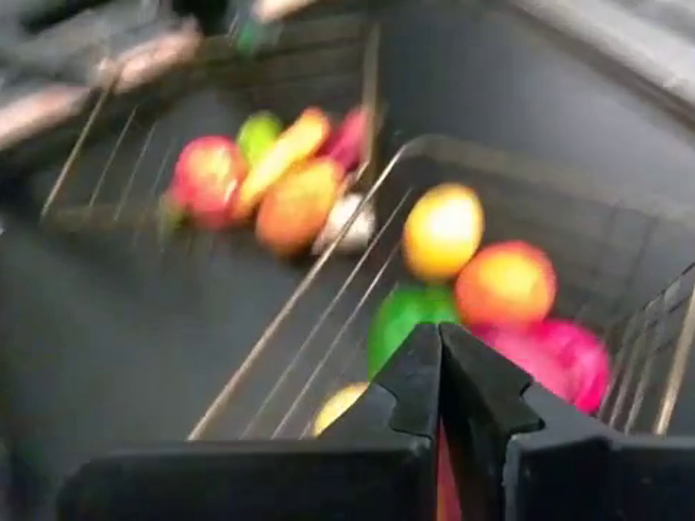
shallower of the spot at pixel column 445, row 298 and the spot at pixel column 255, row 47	The spot at pixel column 445, row 298
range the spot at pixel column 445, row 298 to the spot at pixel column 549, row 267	12.5cm
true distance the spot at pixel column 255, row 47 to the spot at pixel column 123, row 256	38.1cm
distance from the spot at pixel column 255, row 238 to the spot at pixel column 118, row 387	19.5cm
